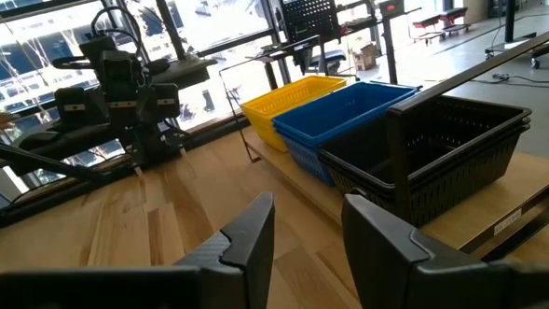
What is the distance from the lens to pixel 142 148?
0.701 m

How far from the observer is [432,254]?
0.205 ft

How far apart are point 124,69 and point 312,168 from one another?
391 millimetres

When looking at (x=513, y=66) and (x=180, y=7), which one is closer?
(x=513, y=66)

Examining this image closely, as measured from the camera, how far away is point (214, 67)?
118.2 centimetres

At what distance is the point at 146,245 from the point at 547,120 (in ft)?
8.707

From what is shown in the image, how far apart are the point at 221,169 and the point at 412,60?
420.0 centimetres

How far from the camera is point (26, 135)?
996 mm

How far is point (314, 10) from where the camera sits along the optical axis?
2.480m

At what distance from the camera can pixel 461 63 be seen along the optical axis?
11.262ft

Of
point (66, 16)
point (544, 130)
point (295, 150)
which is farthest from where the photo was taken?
point (66, 16)

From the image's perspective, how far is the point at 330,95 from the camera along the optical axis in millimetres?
436

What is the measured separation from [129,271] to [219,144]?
2.296 ft

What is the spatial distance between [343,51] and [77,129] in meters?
3.117

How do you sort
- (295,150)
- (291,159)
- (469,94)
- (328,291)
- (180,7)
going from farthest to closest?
(180,7), (469,94), (291,159), (295,150), (328,291)

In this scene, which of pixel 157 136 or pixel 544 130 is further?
pixel 544 130

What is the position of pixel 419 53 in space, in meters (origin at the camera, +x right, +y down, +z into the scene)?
(2.067, -1.431, 4.228)

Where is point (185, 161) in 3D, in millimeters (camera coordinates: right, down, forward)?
(-201, 17, 686)

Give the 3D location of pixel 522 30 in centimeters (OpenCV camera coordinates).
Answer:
(307.0, -153.6, 363.4)

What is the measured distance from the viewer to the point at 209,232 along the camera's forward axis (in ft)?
1.366

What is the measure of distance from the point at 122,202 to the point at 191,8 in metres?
3.902

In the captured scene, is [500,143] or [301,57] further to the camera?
[301,57]

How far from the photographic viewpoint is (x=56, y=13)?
128.71 inches
